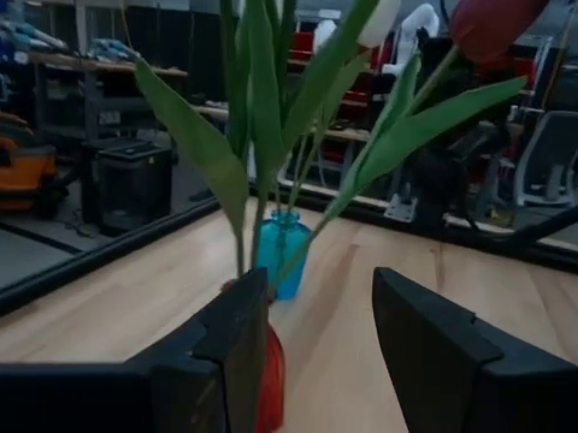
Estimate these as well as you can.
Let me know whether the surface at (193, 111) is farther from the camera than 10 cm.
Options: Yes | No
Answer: Yes
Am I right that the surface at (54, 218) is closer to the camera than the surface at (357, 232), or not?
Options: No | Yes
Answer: No
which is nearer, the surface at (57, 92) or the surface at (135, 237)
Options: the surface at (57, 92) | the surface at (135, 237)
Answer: the surface at (135, 237)
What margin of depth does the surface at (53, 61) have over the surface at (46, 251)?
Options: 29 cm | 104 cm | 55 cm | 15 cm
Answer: 104 cm
